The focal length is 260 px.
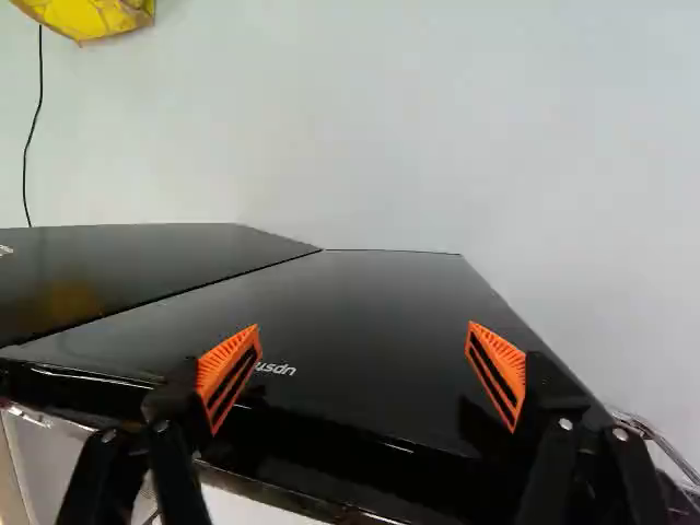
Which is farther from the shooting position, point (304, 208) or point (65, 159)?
point (65, 159)

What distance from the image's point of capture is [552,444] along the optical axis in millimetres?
96

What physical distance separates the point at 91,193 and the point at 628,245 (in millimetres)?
2070

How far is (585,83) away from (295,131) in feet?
2.78

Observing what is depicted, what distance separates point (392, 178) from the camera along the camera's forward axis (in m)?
0.84

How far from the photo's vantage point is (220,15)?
874 mm

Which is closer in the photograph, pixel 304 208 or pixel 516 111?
pixel 516 111

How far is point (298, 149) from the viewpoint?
0.90 metres

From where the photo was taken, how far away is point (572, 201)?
73.1 cm

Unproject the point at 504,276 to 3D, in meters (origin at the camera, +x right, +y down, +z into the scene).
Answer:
(0.446, 0.007, 0.810)

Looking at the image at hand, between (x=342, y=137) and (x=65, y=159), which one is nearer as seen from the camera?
(x=342, y=137)

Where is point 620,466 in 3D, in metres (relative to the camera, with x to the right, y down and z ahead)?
(0.090, 0.067, 0.087)

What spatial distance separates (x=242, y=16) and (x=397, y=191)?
0.80 m

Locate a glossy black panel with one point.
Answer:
(373,305)

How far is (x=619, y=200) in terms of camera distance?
27.67 inches

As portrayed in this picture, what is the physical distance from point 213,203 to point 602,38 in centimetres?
131.0

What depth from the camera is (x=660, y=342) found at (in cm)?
73.0

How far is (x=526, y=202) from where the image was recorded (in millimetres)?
759
